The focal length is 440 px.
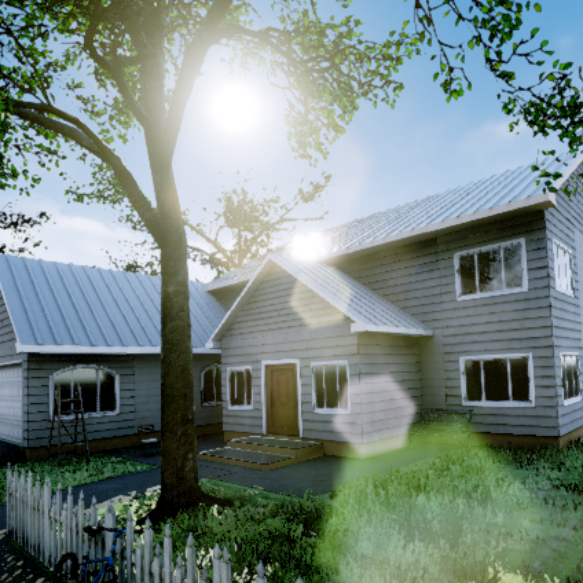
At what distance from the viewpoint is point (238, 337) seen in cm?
1470

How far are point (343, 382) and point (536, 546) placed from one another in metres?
6.78

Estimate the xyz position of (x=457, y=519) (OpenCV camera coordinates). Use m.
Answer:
(2.20, 3.03, 5.30)

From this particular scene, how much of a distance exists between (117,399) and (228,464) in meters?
5.63

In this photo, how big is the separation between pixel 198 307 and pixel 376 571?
52.5ft

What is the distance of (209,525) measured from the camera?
20.4ft

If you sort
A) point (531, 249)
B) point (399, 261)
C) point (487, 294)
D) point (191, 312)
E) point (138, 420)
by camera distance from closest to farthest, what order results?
point (531, 249) < point (487, 294) < point (399, 261) < point (138, 420) < point (191, 312)

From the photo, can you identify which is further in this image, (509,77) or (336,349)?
(336,349)

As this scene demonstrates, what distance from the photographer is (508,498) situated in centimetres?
652

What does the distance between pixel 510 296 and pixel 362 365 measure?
4.37 m

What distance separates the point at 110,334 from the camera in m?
15.2

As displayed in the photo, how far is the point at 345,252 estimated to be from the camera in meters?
14.8

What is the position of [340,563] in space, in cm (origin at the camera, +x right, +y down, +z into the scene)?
(54, 304, 455)

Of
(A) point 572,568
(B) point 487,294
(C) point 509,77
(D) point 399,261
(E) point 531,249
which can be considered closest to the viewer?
(A) point 572,568

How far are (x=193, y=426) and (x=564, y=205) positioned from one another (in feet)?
38.2

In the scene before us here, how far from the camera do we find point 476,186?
618 inches

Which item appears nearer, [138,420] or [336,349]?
[336,349]

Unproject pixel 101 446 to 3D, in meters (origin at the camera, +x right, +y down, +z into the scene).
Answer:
(-6.01, 5.01, 14.34)

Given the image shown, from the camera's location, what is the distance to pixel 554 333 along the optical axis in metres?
10.3

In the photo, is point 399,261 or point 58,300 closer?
point 399,261

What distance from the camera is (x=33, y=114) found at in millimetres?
8911

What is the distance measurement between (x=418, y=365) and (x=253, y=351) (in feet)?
17.0

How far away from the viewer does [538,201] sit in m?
10.4
